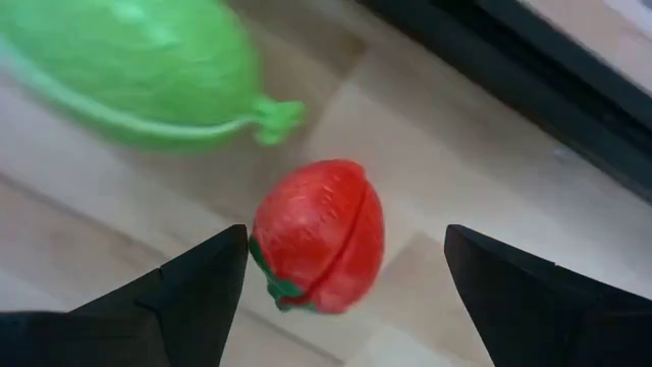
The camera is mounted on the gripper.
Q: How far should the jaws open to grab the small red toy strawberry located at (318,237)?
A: Looks like 41 mm.
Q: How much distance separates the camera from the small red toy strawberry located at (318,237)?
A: Around 91 mm.
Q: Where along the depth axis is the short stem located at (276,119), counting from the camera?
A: The short stem located at (276,119) sits about 103 mm away.
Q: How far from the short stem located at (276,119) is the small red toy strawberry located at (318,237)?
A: 38 mm or so.
